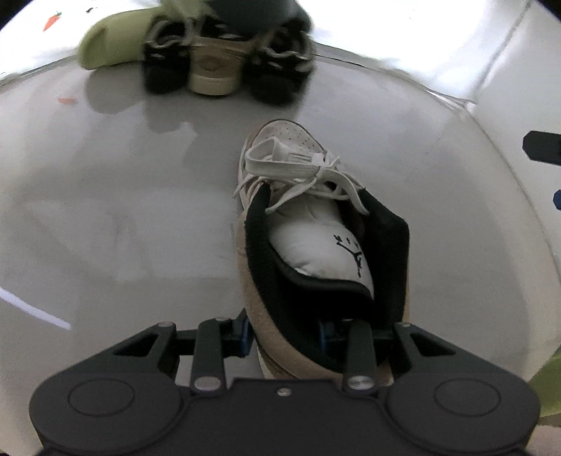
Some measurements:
1. Which would the camera see as farther away: the spot at pixel (199, 69) or the spot at pixel (304, 224)?
spot at pixel (199, 69)
2. the spot at pixel (169, 350) vs the spot at pixel (214, 291), which is further away
spot at pixel (214, 291)
3. Tell me how far into the scene the spot at pixel (183, 156) sits, measured from the camera. (Unit: cm) Digits only.
25.1
4. What's farther from the viewpoint: the spot at pixel (224, 85) or the spot at pixel (341, 123)?
spot at pixel (341, 123)
5. The spot at pixel (183, 156) and the spot at pixel (341, 123): distance? (Unit: cm) Digits only.
22.2
6. How far is it from the spot at pixel (224, 85) over to the spot at pixel (199, 69)? (Unit: cm) Digits only.
4.1
